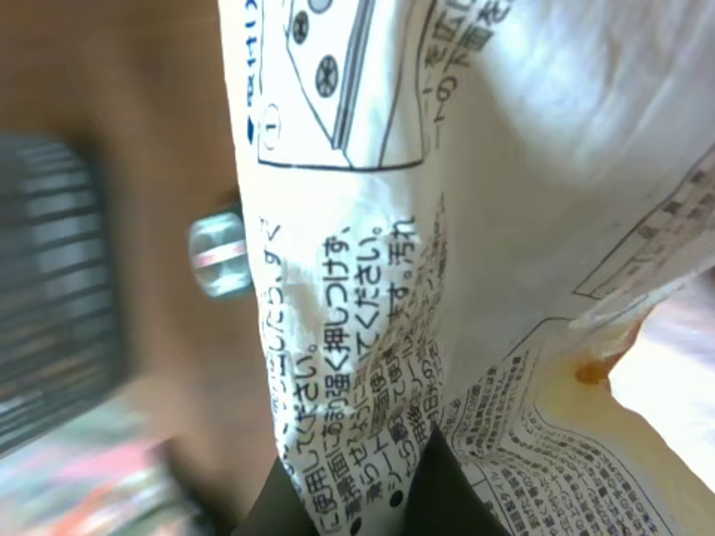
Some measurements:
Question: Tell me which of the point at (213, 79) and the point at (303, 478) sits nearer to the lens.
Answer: the point at (303, 478)

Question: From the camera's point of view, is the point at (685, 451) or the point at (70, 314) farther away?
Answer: the point at (70, 314)

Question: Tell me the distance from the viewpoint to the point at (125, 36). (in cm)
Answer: 43.9 cm

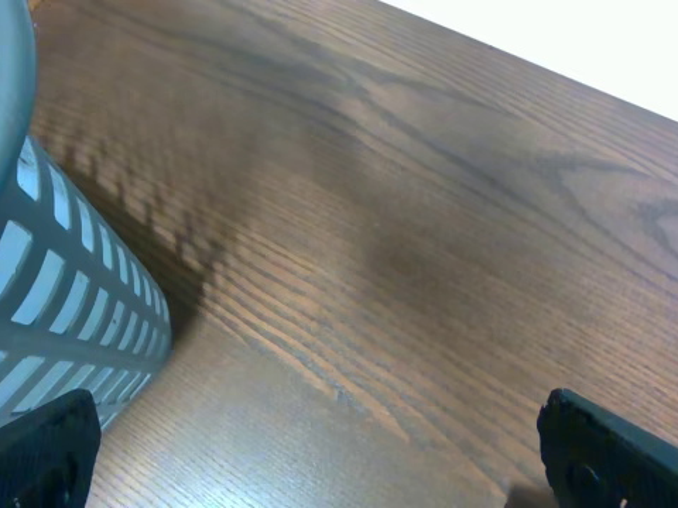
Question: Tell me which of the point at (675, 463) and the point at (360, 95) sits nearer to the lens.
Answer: the point at (675, 463)

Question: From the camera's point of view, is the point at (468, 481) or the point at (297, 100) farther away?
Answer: the point at (297, 100)

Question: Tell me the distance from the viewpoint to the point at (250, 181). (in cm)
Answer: 39.4 cm

